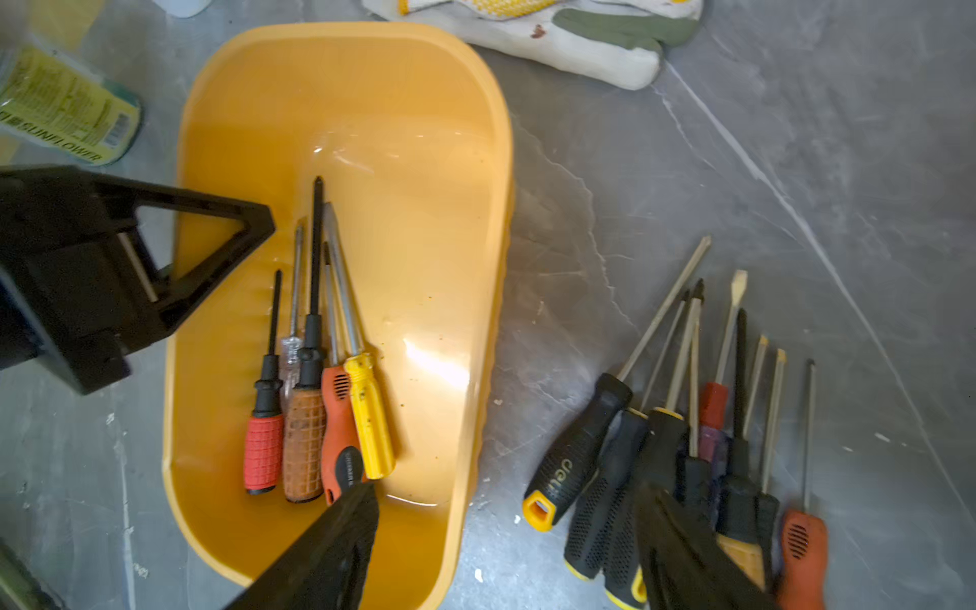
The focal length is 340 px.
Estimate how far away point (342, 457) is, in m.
0.20
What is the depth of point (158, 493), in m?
0.26
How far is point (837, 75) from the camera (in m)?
0.21
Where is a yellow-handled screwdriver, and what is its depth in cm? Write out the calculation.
Position in the image: (364, 390)
Edge pixels: (327, 203), (382, 477)
Size in pixels = √((382 − 327)² + (477 − 203)²) = 279 px
Physical size ≈ 16.1 cm
Distance = focal length × physical size / size in pixels = 340 × 16.1 / 279 = 19.6 cm
